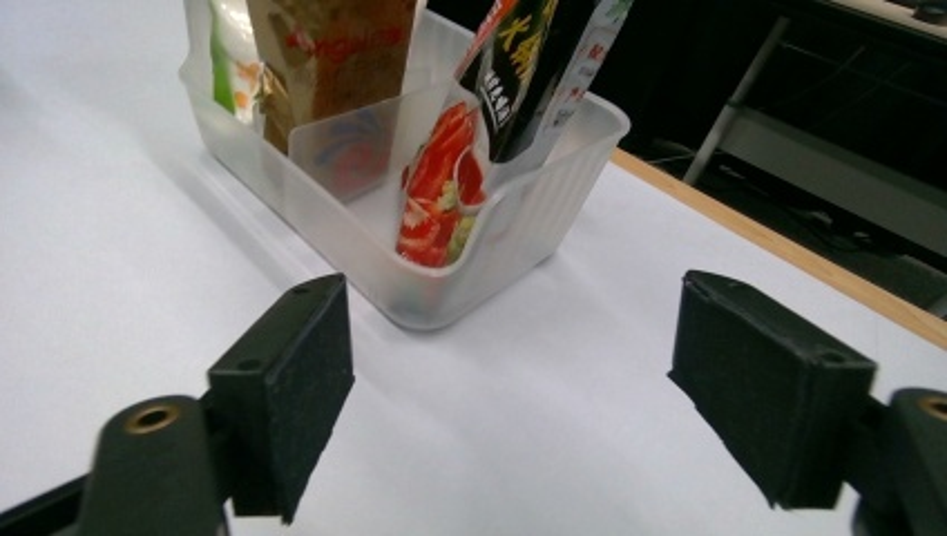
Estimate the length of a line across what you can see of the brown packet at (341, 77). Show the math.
Real span ≈ 7.0 cm
Opposite edges: (264, 77), (403, 77)
Span in the image = 403 - 264 = 139 px
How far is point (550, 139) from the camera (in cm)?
18.3
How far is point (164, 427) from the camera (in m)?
0.060
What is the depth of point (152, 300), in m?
0.222
